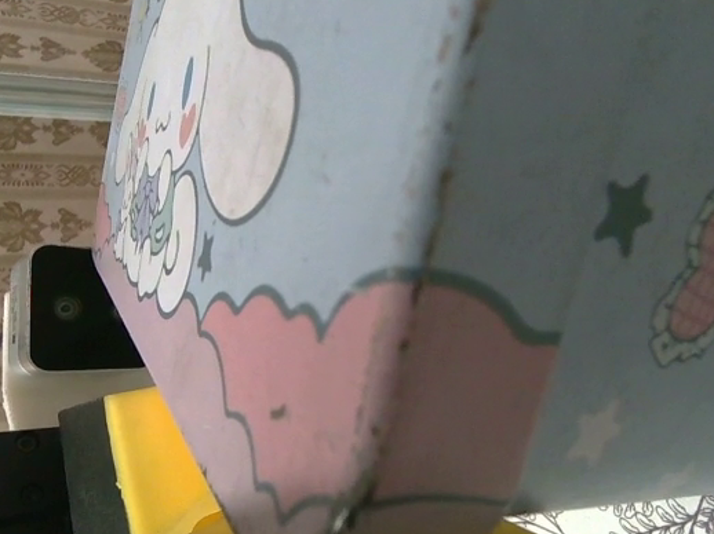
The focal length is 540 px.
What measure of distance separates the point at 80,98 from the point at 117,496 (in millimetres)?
771

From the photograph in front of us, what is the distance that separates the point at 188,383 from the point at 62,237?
0.734m

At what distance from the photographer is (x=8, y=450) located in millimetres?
138

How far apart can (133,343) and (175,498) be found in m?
0.090

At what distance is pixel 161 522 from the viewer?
0.328ft

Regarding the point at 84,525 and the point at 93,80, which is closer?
the point at 84,525

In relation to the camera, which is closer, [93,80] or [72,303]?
[72,303]

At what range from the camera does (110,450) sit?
0.368 feet

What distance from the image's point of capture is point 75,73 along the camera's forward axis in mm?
725

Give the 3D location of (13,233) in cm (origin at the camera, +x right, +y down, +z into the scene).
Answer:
(-44.7, -4.4, 68.5)

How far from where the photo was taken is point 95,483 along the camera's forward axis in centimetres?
11.7

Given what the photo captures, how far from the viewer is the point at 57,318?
6.52 inches

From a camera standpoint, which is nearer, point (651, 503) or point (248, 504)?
point (248, 504)

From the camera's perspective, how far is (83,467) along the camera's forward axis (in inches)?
4.84

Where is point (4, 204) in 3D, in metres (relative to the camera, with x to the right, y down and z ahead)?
(-0.460, -0.082, 0.688)

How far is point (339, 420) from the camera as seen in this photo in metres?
0.049

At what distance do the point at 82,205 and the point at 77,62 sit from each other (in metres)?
0.187

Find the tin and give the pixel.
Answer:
(477, 168)
